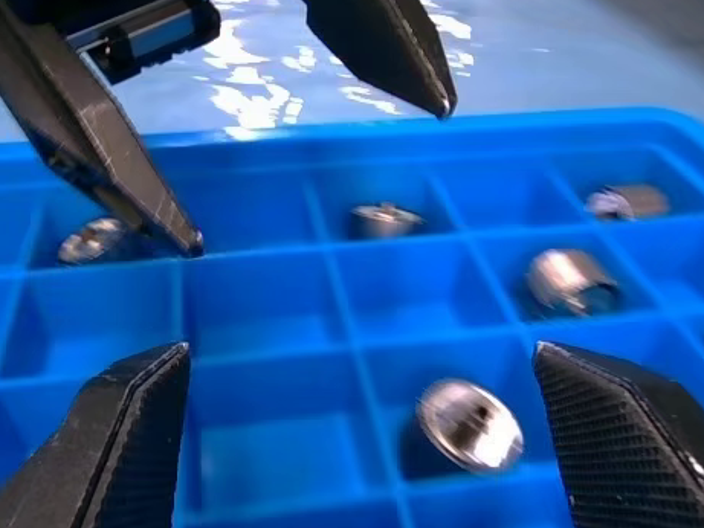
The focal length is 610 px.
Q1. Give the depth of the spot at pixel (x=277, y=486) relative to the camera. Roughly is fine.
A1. 18 centimeters

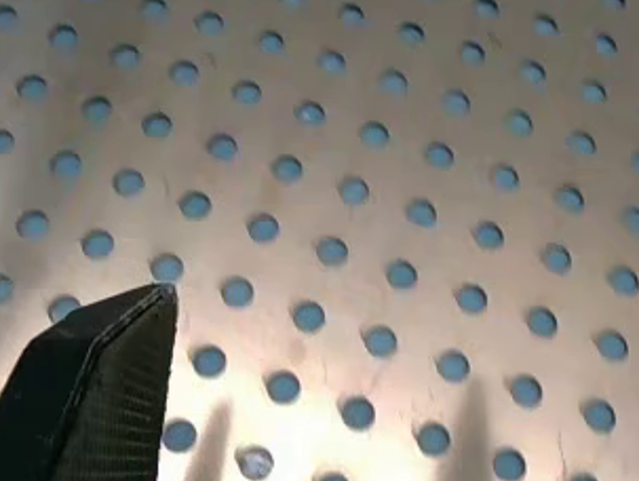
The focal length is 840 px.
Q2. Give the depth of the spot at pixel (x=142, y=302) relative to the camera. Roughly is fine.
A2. 10 centimeters

